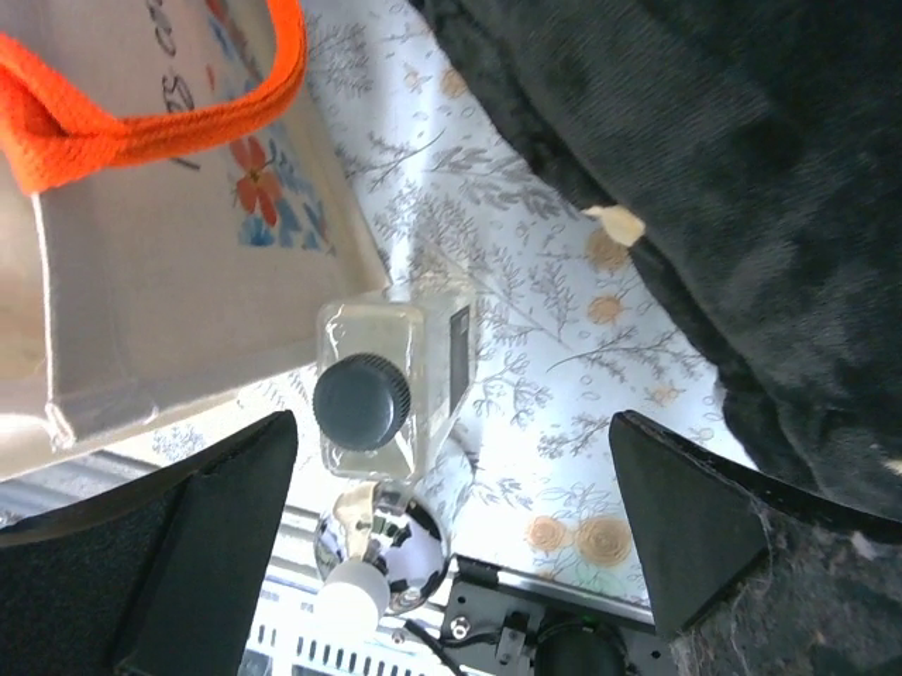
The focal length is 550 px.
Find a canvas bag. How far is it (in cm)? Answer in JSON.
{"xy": [192, 266], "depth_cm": 18.4}
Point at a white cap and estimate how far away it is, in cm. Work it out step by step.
Location: (353, 599)
Edge pixels: (323, 586), (383, 614)
Size in pixels = sqrt((383 - 323)^2 + (614 - 586)^2) = 66 px
Actual size: about 2.8 cm
Distance = focal length * actual size / size in pixels = 550 * 2.8 / 66 = 23.3 cm
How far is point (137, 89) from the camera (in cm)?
16.6
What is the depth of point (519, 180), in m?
0.353
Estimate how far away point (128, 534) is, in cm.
7.4
